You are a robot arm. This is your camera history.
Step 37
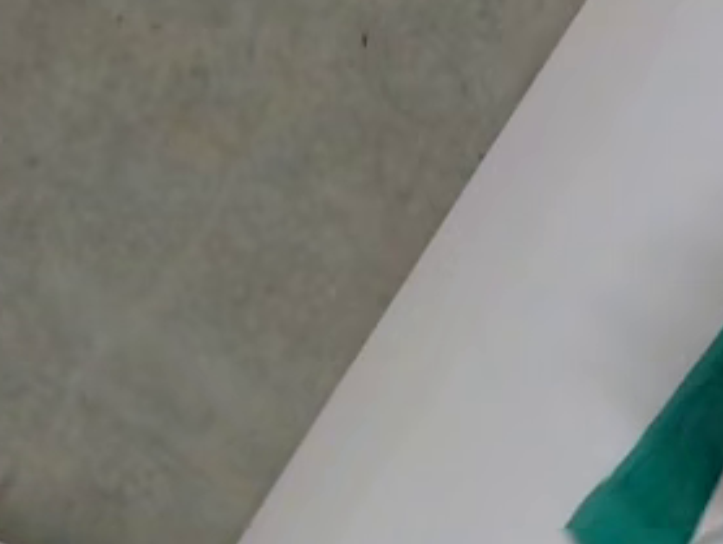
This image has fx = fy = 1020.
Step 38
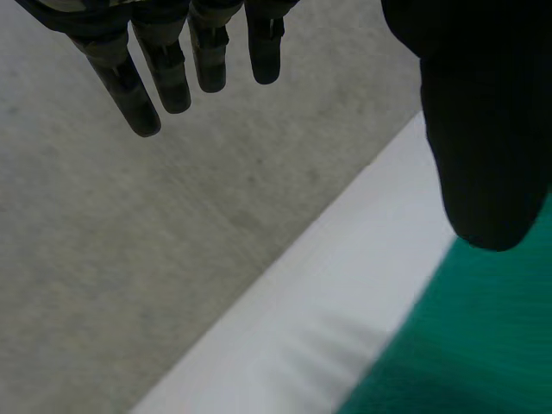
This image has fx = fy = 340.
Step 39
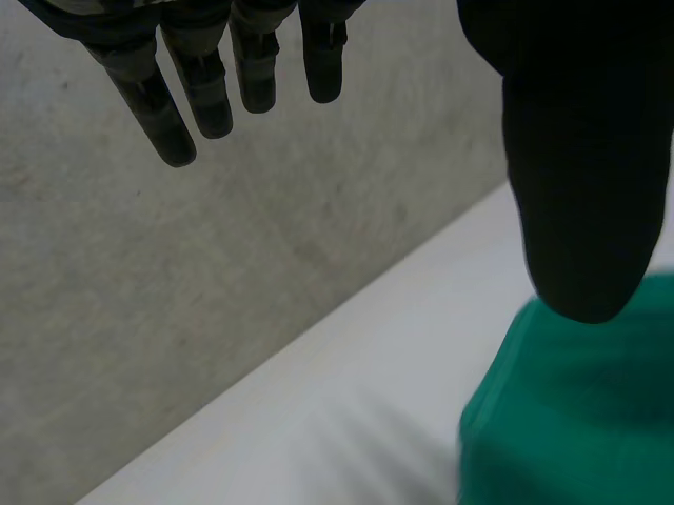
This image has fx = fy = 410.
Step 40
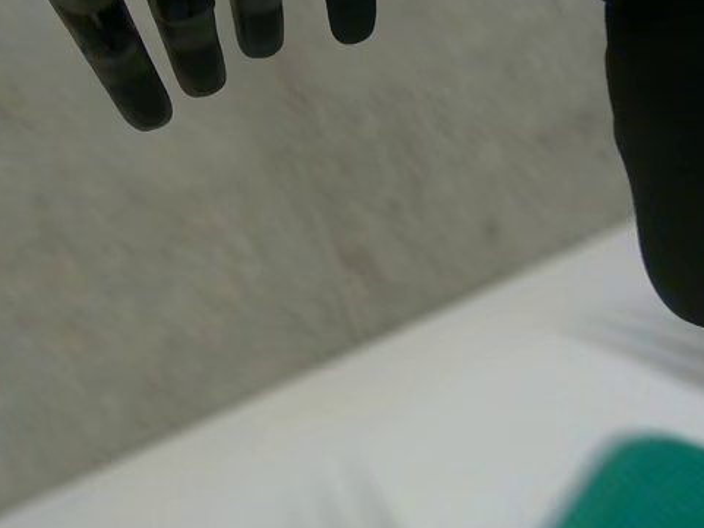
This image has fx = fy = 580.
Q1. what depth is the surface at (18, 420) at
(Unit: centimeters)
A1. 63.1 cm

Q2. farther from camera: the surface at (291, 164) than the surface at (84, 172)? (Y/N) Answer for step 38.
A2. Y

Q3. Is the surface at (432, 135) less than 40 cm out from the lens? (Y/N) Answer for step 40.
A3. N

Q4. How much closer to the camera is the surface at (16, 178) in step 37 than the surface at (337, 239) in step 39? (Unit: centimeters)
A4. 9.5 cm

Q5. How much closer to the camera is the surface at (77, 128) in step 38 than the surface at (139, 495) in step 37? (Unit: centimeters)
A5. 9.0 cm

